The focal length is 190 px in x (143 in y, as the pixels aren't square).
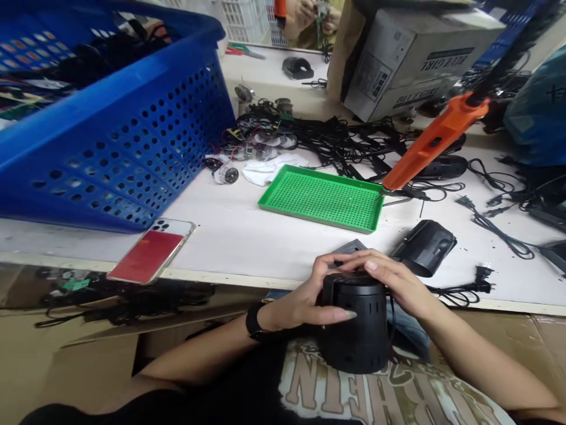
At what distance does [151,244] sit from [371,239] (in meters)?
0.413

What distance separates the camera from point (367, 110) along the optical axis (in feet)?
1.651

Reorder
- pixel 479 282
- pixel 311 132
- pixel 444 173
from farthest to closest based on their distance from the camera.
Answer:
pixel 311 132
pixel 444 173
pixel 479 282

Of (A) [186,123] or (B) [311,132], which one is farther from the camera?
(B) [311,132]

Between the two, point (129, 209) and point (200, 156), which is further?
point (200, 156)

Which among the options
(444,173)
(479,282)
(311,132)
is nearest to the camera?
(479,282)

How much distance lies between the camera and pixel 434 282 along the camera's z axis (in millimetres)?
296

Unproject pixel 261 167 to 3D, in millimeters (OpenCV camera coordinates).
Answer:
(-46, -141, 477)

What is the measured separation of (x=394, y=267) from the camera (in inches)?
8.66

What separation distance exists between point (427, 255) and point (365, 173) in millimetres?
280

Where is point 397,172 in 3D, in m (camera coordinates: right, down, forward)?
(0.156, -0.073, 0.232)

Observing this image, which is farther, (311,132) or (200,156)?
(311,132)

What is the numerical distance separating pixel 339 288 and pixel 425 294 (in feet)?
0.346

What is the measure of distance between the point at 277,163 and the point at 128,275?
393mm

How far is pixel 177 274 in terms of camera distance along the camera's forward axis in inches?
14.95

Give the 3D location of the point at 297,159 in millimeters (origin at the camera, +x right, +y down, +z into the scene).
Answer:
(38, -169, 468)

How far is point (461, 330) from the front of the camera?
0.185 m

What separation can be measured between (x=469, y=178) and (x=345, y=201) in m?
0.358

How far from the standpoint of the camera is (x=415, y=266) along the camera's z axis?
0.889 feet

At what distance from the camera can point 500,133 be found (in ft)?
1.527

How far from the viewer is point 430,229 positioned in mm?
289

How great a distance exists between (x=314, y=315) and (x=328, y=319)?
1.6 cm

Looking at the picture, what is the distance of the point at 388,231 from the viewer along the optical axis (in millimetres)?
361
